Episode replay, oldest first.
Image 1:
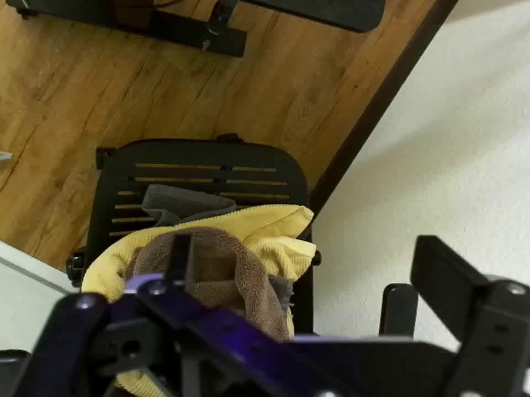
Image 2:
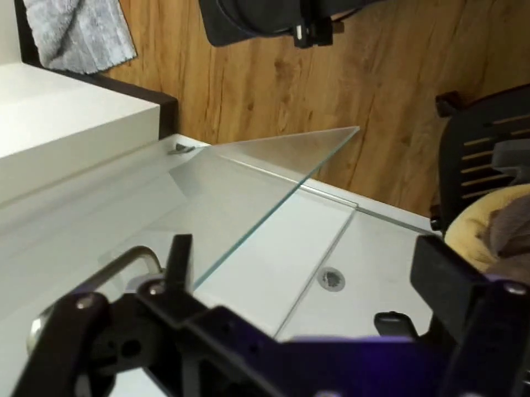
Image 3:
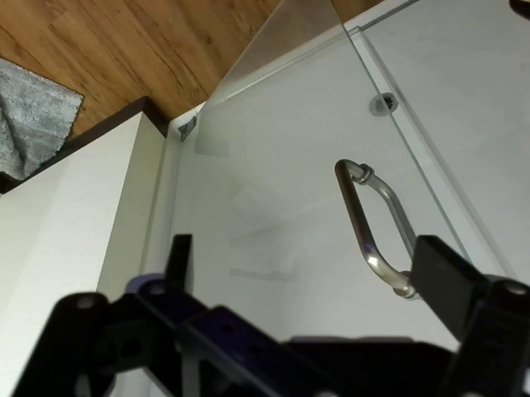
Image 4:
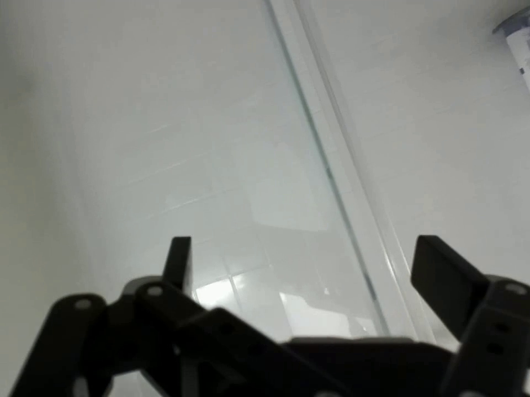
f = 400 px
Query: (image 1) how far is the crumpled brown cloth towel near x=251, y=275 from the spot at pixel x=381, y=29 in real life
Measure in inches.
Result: about 45.9 inches
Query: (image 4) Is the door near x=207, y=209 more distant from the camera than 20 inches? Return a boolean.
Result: true
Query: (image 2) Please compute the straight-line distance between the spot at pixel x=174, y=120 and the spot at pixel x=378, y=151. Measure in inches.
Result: about 35.6 inches
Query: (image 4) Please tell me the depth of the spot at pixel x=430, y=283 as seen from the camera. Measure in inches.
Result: about 6.1 inches
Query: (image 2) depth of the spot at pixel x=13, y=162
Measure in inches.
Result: about 45.0 inches
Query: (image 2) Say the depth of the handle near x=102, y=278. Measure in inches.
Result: about 20.5 inches
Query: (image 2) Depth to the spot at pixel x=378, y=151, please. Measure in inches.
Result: about 59.3 inches
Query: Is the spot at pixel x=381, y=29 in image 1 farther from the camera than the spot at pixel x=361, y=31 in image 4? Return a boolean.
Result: true
